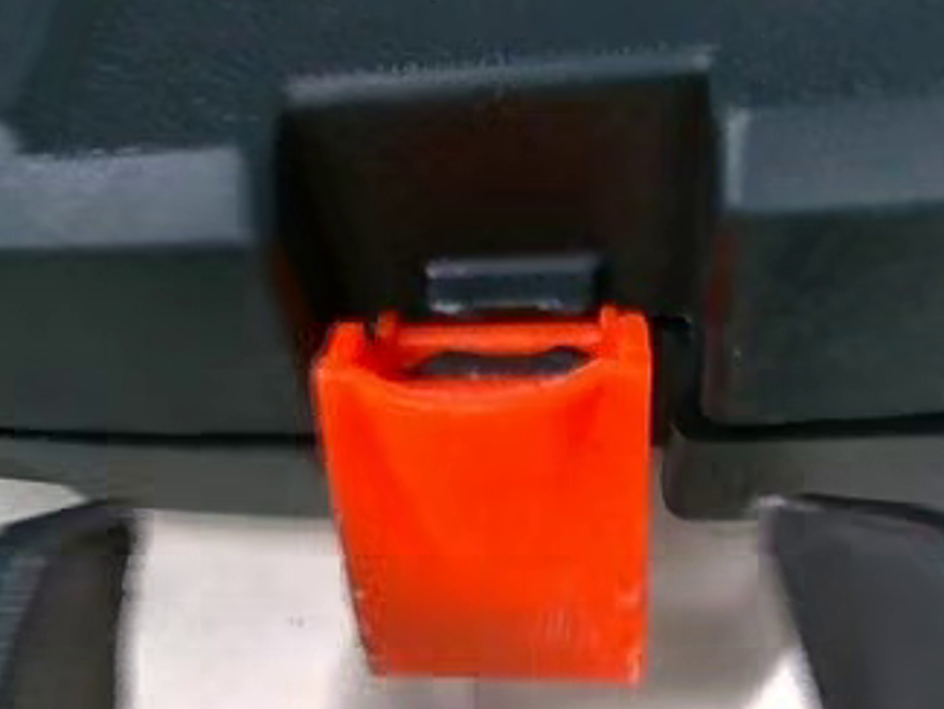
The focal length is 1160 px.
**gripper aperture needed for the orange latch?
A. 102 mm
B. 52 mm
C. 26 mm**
C

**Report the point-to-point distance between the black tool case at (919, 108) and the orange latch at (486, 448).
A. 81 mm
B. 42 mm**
B

